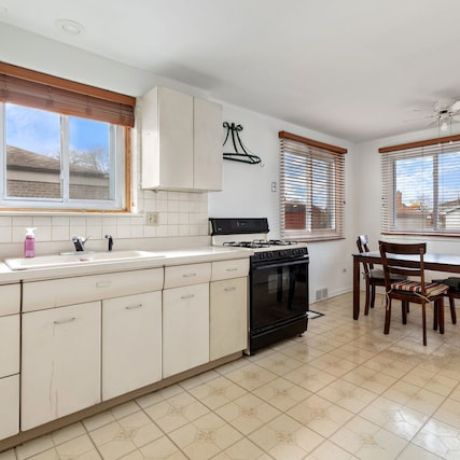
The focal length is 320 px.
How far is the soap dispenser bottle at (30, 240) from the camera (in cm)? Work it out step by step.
Edge pixels: (30, 227), (29, 258)
Physical span ≈ 19.6 cm
Span in the image = √((30 − 29)² + (258 − 227)²) = 31 px
Depth = focal length × physical span / span in the image = 320 × 19.6 / 31 = 202.3 cm
